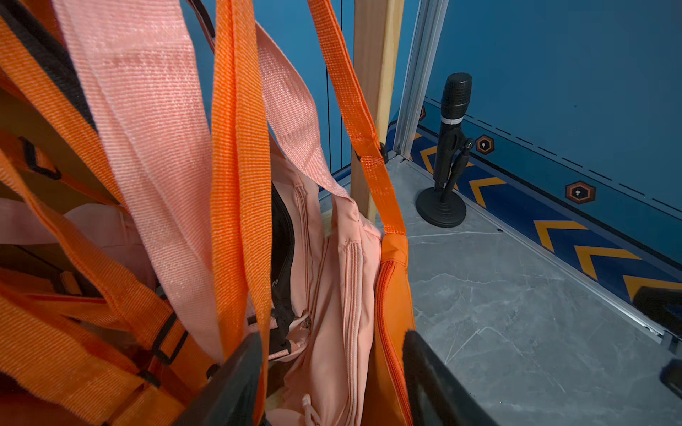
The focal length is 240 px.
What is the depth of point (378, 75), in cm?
22.0
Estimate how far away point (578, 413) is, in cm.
34.2
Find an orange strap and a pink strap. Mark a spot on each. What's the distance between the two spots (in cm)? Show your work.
Orange strap: pixel (356, 114), depth ≈ 17.8 cm
Pink strap: pixel (129, 43), depth ≈ 9.2 cm
Gap in the image plane ≈ 9.6 cm
Depth gap = 17.8 − 9.2 = 8.6 cm
Straight-line distance = √(gap in the image plane² + depth gap²) = √(9.6² + 8.6²) = 12.9 cm
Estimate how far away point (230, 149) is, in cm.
10.2
